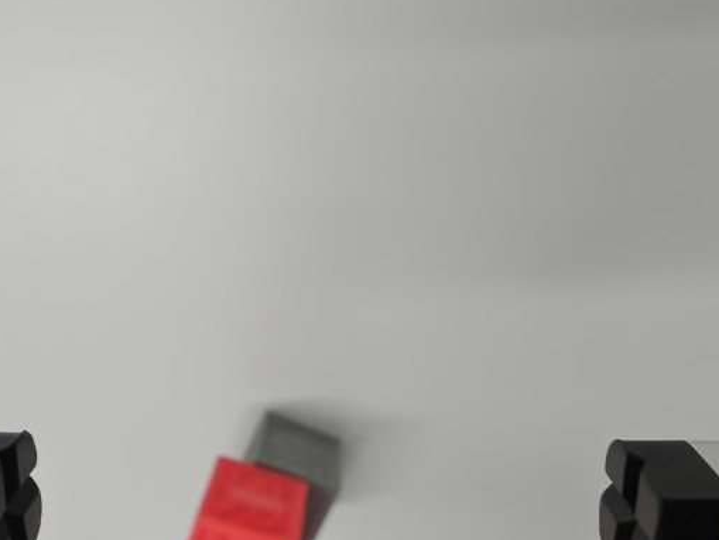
What is the distance between point 432,96 and point 499,255, measured point to point in cm? 10.0
At which pixel can you see a grey cube, and how far away, in cm? 298,451, 43.5cm
Point to the pale table, then give the depth in cm. 324,137, 39.9cm
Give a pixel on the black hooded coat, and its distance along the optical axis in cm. No black hooded coat visible
